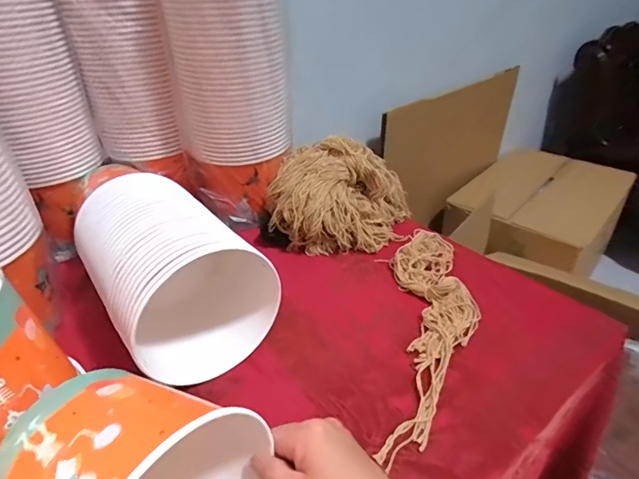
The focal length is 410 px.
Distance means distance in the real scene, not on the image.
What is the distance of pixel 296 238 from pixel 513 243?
0.949 m

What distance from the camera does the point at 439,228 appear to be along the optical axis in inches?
61.76

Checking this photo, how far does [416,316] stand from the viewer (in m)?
0.537

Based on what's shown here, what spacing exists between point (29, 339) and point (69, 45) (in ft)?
1.529

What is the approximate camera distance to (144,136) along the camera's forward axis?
2.158ft

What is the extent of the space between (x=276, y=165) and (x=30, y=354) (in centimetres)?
45.2

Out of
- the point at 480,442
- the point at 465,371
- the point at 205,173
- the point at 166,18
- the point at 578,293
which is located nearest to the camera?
the point at 480,442

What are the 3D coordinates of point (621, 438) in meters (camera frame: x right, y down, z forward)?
(0.496, 0.327, 0.682)

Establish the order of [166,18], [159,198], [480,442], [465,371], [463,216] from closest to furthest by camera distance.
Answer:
[480,442] → [465,371] → [159,198] → [166,18] → [463,216]

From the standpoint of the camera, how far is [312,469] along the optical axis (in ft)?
0.972

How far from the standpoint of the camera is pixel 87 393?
0.989 ft

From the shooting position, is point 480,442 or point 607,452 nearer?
point 480,442

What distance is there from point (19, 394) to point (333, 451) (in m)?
0.234

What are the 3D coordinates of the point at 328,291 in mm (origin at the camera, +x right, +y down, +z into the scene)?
(12, 74, 587)

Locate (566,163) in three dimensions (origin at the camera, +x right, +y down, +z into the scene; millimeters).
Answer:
(947, -292, 1592)

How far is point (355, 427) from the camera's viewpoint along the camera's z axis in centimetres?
41.6

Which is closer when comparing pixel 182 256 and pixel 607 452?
pixel 182 256

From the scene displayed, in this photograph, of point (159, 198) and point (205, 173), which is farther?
point (205, 173)

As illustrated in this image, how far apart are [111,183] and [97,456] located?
38.1 cm

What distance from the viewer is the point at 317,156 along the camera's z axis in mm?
670

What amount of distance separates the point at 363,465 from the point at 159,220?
34.0cm

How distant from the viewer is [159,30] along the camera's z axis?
58.9cm

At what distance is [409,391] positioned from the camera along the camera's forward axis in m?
0.445
